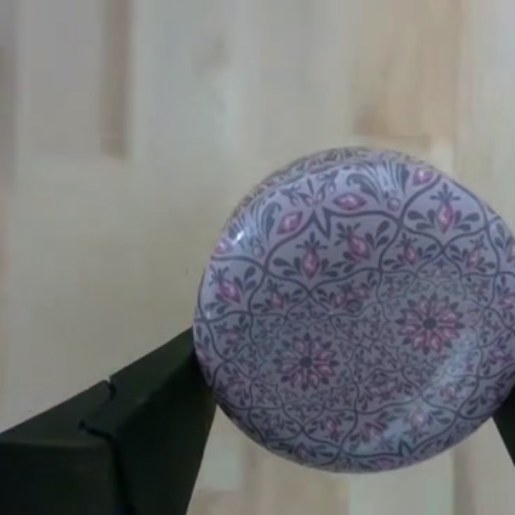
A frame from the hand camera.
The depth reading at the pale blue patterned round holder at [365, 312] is 8.1 cm.
